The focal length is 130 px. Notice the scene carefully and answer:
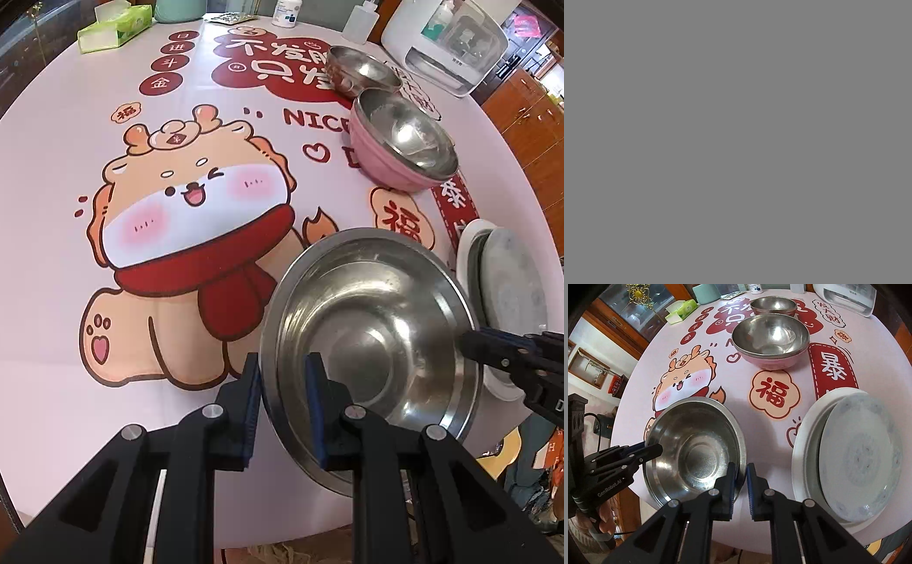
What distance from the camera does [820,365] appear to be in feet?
0.610

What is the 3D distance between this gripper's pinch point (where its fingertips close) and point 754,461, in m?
0.057

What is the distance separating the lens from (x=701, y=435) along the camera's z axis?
0.179 metres

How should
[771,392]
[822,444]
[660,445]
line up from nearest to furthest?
1. [822,444]
2. [660,445]
3. [771,392]

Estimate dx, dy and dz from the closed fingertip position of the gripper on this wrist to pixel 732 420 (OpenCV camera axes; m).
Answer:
(-0.009, -0.048, 0.004)

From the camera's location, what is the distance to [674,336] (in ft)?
1.124

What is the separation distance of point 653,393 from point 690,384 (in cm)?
13.2

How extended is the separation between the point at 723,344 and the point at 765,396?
17.5 centimetres

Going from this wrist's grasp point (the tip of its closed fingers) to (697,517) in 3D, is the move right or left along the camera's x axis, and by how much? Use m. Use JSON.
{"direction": "left", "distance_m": 0.024}

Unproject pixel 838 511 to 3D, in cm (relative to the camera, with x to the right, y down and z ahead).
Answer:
(14.1, 11.3, 12.3)

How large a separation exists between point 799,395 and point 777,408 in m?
0.043

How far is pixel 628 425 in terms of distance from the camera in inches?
11.58

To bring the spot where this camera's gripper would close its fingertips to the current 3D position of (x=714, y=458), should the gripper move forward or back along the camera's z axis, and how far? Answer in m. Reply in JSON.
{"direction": "forward", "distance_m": 0.043}

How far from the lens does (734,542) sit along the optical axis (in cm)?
15.9

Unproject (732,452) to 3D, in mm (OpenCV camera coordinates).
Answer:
(-10, 25, 159)

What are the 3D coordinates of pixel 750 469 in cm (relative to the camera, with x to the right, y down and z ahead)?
(0.9, 3.1, 10.8)

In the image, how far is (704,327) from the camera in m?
0.302

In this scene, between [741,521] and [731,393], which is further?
[731,393]

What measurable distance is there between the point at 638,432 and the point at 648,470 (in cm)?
19.0

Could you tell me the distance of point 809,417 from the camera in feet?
0.516

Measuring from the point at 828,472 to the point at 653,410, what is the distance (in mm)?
365

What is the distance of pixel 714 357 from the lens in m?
0.249

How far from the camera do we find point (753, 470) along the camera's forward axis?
0.350 ft

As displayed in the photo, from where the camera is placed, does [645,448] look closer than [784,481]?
Yes

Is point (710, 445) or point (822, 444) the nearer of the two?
point (822, 444)

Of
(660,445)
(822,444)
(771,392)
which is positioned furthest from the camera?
(771,392)

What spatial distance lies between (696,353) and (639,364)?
0.351m
